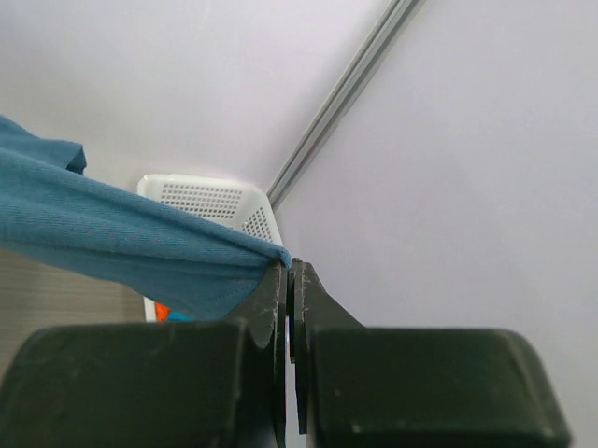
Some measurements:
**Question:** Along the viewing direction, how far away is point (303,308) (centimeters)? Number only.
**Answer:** 9.1

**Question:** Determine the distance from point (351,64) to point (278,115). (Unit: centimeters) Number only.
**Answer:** 15.4

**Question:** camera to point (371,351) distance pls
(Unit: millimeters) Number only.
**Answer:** 33

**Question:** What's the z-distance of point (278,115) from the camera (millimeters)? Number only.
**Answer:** 666

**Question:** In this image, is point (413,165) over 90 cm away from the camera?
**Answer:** no

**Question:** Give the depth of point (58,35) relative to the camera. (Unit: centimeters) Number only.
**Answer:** 50.1

